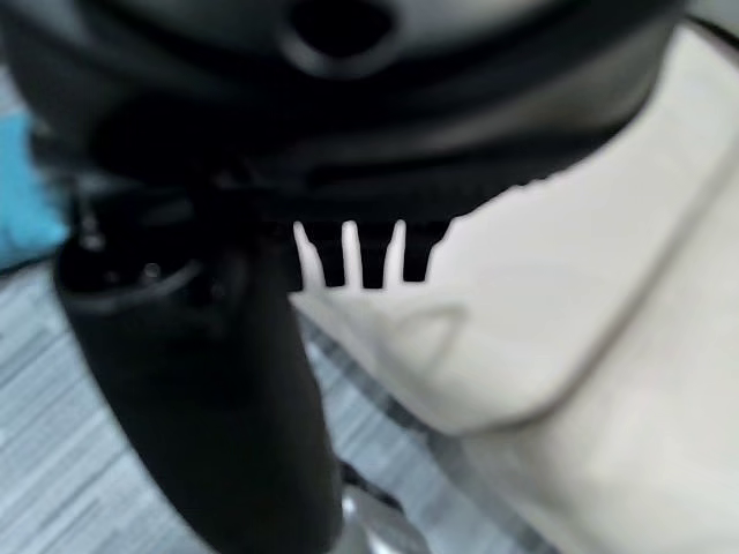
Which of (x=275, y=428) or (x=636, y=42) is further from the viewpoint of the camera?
(x=275, y=428)

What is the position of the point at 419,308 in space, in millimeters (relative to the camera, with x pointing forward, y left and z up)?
(222, -33, -12)

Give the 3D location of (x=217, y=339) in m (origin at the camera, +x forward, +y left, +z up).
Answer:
(0.063, 0.027, -0.009)

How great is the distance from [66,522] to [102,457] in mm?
113

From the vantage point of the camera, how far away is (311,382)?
0.289ft

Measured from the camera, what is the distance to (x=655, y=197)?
0.23 meters

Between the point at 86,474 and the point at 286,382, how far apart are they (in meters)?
0.79

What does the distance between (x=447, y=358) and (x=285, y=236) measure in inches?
6.23

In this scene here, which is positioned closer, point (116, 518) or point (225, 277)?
point (225, 277)

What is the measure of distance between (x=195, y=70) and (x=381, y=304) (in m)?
0.19

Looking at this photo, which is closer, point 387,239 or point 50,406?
point 387,239

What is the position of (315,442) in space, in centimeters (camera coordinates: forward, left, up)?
(9.0, 1.4, -3.9)

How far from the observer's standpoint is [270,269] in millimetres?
70

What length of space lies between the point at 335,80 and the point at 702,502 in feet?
0.79

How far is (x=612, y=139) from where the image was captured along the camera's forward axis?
61 mm

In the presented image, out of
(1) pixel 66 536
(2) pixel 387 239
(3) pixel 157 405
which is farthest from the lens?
(1) pixel 66 536

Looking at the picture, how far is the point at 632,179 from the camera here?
23.4cm

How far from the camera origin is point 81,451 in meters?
0.63

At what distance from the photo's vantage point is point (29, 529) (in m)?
0.59

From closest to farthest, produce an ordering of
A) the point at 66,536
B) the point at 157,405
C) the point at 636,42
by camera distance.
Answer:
the point at 636,42
the point at 157,405
the point at 66,536

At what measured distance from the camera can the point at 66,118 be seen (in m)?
0.05

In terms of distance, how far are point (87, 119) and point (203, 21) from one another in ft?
0.07

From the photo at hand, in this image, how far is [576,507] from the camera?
0.632ft
